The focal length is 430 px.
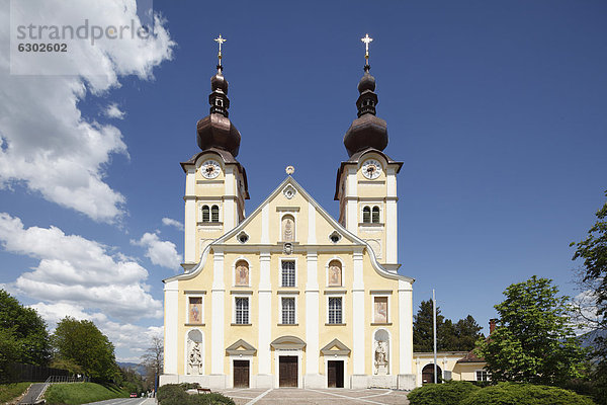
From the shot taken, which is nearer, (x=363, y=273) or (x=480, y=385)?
(x=480, y=385)

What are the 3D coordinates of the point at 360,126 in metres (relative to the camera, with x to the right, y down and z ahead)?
(5.74, -7.67, 43.59)

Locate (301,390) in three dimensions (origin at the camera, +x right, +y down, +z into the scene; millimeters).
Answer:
(-97, 11966, 27672)

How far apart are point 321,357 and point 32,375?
31.2 metres

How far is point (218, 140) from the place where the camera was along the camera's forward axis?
146 feet

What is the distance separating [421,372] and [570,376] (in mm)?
23695

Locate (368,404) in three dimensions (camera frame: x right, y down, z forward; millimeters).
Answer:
(2951, 9127, 19625)

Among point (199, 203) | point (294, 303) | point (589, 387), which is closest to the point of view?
point (589, 387)

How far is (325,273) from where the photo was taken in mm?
31594

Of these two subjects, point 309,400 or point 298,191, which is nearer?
point 309,400

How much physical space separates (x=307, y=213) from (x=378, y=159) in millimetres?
11779

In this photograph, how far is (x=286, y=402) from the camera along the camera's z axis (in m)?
20.4

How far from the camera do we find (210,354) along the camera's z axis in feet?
97.9

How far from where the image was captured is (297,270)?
104ft

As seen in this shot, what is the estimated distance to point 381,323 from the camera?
3047cm

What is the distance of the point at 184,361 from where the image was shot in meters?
29.7

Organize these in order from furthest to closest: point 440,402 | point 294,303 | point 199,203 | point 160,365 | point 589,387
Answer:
point 160,365 > point 199,203 > point 294,303 > point 589,387 > point 440,402

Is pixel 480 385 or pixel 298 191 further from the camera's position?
pixel 298 191

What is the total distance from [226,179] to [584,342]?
30.7 meters

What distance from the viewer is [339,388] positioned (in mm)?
29344

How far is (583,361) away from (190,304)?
926 inches

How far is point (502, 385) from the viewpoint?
14.8 m

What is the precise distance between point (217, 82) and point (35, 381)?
3552 centimetres
